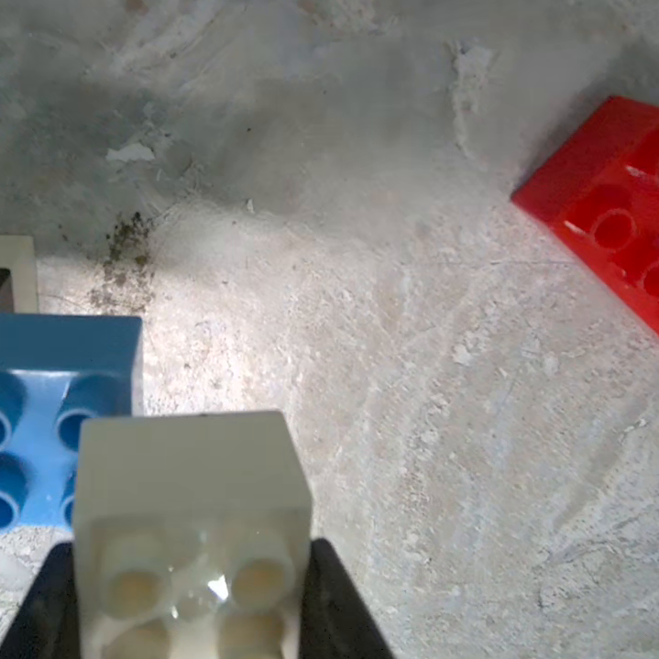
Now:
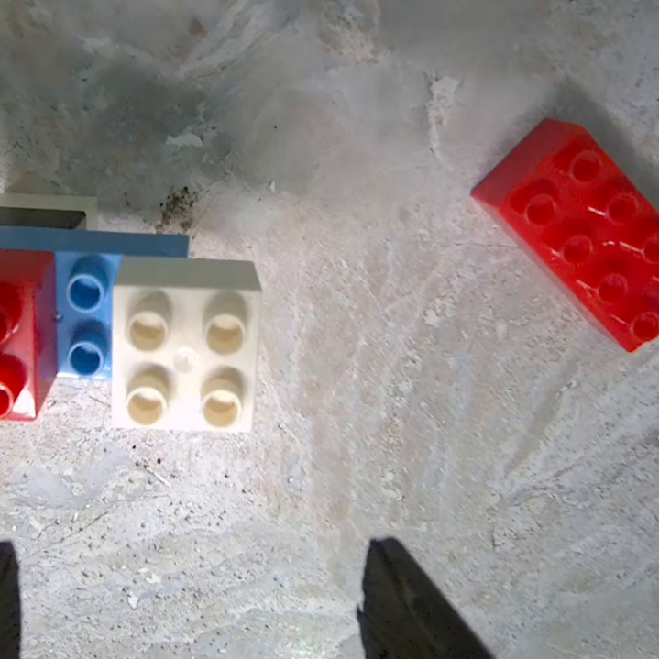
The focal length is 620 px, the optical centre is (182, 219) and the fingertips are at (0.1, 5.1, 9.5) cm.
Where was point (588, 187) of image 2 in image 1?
out of view
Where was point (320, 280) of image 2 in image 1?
[317, 318]
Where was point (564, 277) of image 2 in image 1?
[639, 309]
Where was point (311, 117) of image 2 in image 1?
[295, 113]
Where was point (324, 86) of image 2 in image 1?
[311, 71]
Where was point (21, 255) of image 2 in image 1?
out of view
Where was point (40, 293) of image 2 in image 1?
out of view
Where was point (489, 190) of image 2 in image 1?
[537, 194]
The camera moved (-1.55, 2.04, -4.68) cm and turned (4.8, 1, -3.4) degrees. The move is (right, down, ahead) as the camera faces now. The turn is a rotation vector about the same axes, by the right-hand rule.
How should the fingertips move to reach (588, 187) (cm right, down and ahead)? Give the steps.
Match in image 1: out of view, so can't triangulate
Depth by eye ≈ 17.6 cm
Right of the camera = (x - centre x) * depth / focal length = (588 - 182) * 17.6 / 620 = 11.5 cm
Down from the camera = (y - centre y) * depth / focal length = (187 - 219) * 17.6 / 620 = -0.9 cm
Offset = (right, down, depth) - fingertips = (11.5, -0.9, 17.6) - (0.1, 5.1, 9.5) = (11.4, -6.0, 8.1) cm
Between the fingers? no
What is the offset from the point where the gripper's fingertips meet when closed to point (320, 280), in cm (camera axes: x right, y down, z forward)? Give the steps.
Match in image 1: (317, 318)
Lens distortion: small
Corrected for the turn = (317, 318) rotated by (-4.8, -1, 3.4) degrees = (300, 379)
Disparity in y = 379 - 280 = 99 px
Pixels from centre = 379 - 219 = 160 px
Depth = (focal length * move down - pixels from centre * move ahead) / disparity = (620 * 2.04 - 160 * (-4.68)) / 99 = (1264.8 - (-748.8)) / 99 = 2013.6 / 99 = 20.3 cm
Right of the camera = (x - centre x) * depth / focal length = (320 - 182) * 20.3 / 620 = 4.5 cm
Down from the camera = (y - centre y) * depth / focal length = (280 - 219) * 20.3 / 620 = 2.0 cm
Offset = (right, down, depth) - fingertips = (4.5, 2.0, 20.3) - (0.1, 5.1, 9.5) = (4.4, -3.1, 10.8) cm
Between the fingers? no
